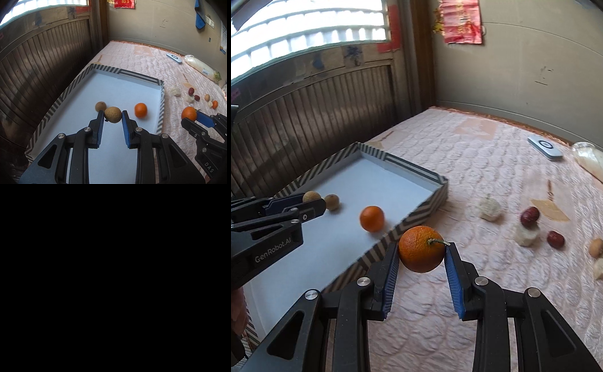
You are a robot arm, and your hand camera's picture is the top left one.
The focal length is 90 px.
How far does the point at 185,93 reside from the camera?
22.0cm

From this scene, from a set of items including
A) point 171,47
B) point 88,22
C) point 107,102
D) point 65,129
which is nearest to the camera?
point 65,129

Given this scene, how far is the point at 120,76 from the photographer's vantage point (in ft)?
0.83

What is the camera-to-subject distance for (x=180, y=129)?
14.9cm

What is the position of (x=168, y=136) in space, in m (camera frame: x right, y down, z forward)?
(0.053, 0.042, 0.062)

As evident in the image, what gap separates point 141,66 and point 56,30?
0.38m

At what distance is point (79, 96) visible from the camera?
0.22 metres

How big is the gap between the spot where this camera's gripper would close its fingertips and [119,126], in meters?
0.05

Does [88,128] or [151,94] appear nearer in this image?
[88,128]

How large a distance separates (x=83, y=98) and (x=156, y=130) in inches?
7.29

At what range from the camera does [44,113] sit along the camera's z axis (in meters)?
0.26

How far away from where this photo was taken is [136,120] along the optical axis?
0.17 meters

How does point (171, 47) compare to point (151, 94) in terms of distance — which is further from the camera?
point (171, 47)

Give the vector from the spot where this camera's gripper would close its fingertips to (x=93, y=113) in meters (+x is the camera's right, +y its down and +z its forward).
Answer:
(-0.042, 0.012, 0.059)

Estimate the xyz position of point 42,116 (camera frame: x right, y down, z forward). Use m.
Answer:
(-0.274, 0.095, 0.252)

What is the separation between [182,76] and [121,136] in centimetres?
34.3

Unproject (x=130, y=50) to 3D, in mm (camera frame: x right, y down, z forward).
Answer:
(94, -220, 415)

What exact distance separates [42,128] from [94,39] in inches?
24.54

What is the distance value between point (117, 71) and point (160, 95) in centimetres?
13.7

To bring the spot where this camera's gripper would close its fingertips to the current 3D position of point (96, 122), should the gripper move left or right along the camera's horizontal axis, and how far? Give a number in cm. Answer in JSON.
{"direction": "left", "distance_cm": 1.8}

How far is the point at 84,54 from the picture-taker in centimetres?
48.9

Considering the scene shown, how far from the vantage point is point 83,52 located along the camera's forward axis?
0.47 m

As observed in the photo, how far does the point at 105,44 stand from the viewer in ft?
2.19

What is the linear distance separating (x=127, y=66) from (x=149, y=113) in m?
0.20

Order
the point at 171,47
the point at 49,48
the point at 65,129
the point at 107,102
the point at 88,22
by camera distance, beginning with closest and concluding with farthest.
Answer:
the point at 65,129, the point at 107,102, the point at 49,48, the point at 88,22, the point at 171,47

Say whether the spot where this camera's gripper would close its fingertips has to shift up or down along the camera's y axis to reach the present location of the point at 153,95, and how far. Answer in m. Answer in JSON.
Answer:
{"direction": "up", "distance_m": 0.028}

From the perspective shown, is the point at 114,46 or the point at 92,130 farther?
the point at 114,46
